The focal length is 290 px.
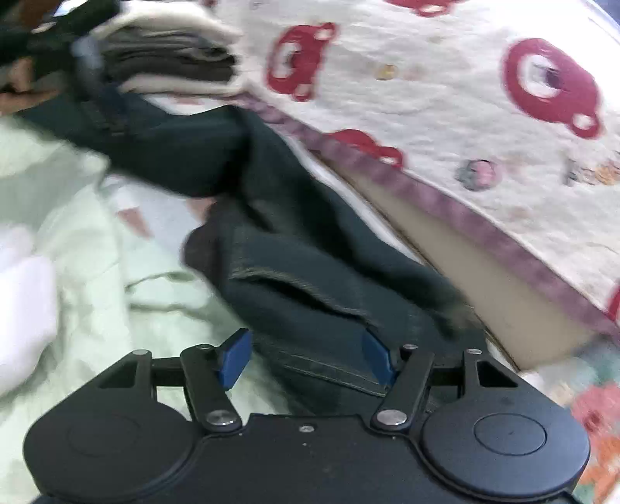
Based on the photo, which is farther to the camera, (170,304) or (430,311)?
(430,311)

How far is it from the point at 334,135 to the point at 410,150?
0.18 metres

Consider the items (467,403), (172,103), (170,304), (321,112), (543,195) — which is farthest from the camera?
(321,112)

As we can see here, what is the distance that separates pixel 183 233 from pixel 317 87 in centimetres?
51.0

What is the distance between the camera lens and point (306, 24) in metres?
0.55

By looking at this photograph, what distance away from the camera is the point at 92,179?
0.26 meters

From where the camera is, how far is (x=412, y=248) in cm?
52.7

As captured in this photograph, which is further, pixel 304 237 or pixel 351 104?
pixel 351 104

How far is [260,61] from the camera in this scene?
66.0 cm

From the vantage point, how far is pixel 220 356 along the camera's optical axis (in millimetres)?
93

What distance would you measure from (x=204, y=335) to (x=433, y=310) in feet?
0.81

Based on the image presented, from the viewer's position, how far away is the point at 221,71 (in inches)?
23.05

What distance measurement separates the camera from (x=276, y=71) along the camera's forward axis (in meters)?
0.64

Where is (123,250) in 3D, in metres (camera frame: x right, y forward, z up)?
(-0.155, 0.212, 0.014)

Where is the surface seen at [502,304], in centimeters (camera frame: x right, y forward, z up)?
(37.5, 45.9, -7.1)

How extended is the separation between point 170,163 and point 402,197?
418 mm

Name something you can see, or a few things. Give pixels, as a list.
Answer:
- jeans [310,279]

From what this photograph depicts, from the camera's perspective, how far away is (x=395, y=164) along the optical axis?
20.47 inches
